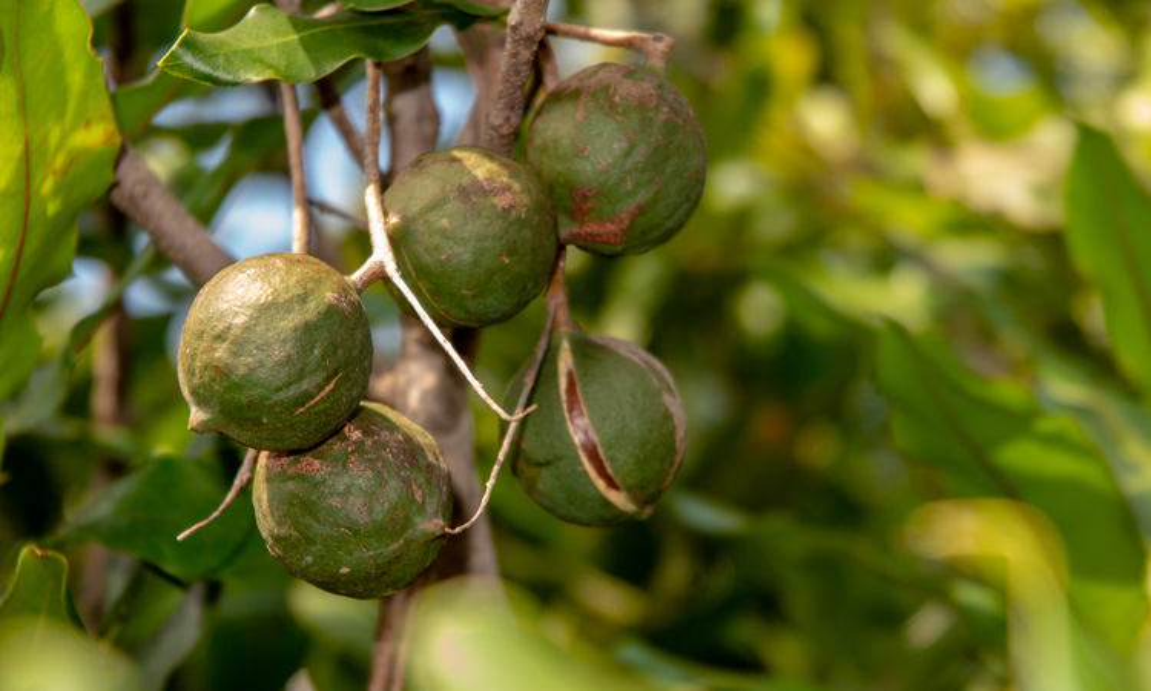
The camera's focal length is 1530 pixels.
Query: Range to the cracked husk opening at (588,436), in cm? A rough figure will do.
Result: 26
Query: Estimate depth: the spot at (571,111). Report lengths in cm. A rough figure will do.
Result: 26
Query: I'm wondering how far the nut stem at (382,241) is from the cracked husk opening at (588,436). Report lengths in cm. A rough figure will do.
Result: 5
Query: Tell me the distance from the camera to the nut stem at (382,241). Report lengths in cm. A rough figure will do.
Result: 24
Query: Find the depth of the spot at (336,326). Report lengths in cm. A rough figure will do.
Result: 23
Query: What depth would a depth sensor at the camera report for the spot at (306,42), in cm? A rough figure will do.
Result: 26
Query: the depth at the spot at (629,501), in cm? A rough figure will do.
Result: 26
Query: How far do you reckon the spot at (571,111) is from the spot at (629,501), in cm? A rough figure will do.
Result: 7
